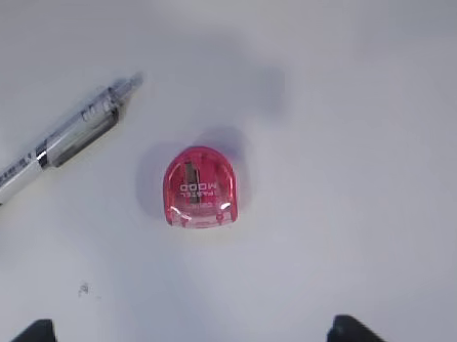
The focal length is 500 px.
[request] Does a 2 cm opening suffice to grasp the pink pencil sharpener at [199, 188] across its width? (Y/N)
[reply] N
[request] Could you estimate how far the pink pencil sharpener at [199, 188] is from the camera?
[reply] about 24.3 cm
